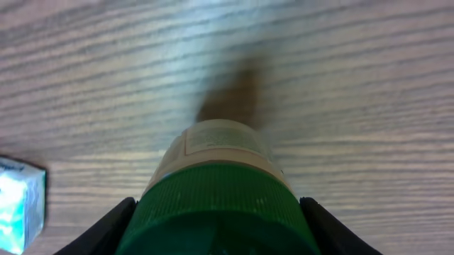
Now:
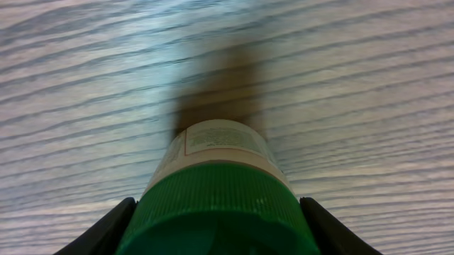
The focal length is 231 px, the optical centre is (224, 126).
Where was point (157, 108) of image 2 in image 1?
[208, 71]
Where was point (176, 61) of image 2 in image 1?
[227, 32]
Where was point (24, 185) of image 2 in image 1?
[94, 133]
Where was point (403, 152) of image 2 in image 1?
[420, 122]
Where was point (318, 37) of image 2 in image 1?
[348, 14]
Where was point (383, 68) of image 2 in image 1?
[404, 43]
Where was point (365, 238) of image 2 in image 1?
[380, 202]
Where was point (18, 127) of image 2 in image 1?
[96, 83]
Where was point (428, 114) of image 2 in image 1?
[444, 87]
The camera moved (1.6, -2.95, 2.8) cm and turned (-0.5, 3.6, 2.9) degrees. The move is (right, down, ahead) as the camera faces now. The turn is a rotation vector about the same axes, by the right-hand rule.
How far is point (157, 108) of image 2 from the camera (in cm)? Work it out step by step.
Match in image 1: (208, 71)
Lens distortion: small
Without the rotation = (208, 71) rotated by (0.5, -3.6, -2.9) degrees = (190, 70)
Disparity in y = 70 - 108 = -38 px
Pixels from centre = 70 - 126 = -56 px
Depth = (focal length · move down - pixels from centre · move ahead) / disparity = (231 · (-2.95) - (-56) · 2.8) / (-38) = (-681.45 - (-156.8)) / (-38) = -524.65 / (-38) = 13.8 cm
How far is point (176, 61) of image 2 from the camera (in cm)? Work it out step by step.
Match in image 1: (227, 32)
Lens distortion: small
Without the rotation = (227, 32) rotated by (0.5, -3.6, -2.9) degrees = (208, 30)
Disparity in x = 208 - 176 = 32 px
Pixels from centre = 208 - 224 = -16 px
Depth = (focal length · move right - pixels from centre · move ahead) / disparity = (231 · 1.6 - (-16) · 2.8) / 32 = (369.6 - (-44.8)) / 32 = 414.4 / 32 = 12.9 cm
